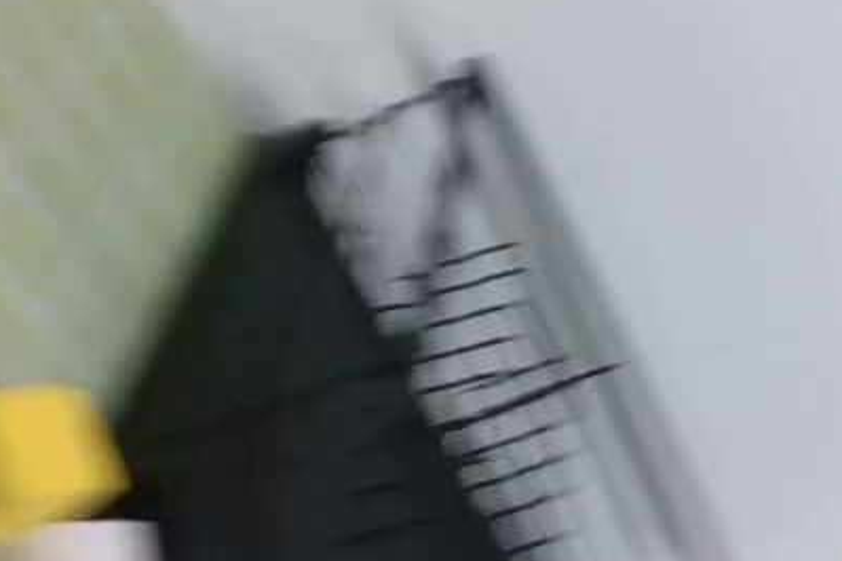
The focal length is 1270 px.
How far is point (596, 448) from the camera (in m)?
0.814
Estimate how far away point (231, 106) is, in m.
0.699
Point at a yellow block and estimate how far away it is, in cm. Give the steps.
Pixel: (43, 458)
Endpoints: (37, 389), (42, 522)
Span in pixels = sqrt((42 - 37)^2 + (522 - 389)^2) = 133 px
Physical span: about 4.4 cm
Distance from the camera = focal length * physical span / span in pixels = 1270 * 4.4 / 133 = 42.0 cm
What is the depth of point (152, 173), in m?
0.599
